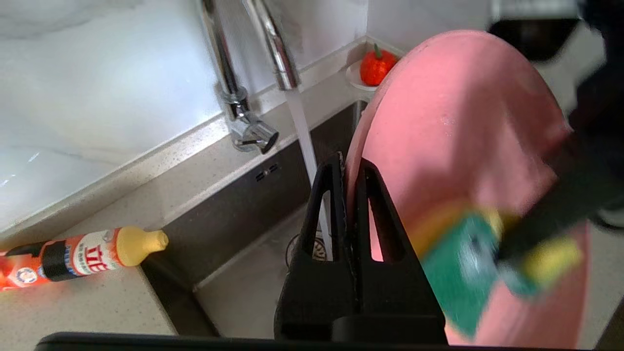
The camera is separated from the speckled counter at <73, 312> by 38.5 cm.
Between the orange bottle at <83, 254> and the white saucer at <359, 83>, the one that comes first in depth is the orange bottle.
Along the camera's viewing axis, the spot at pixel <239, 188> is 51.7 cm out.
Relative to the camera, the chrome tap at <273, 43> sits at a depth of 26.4 cm.
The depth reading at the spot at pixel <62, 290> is 40.0 cm.
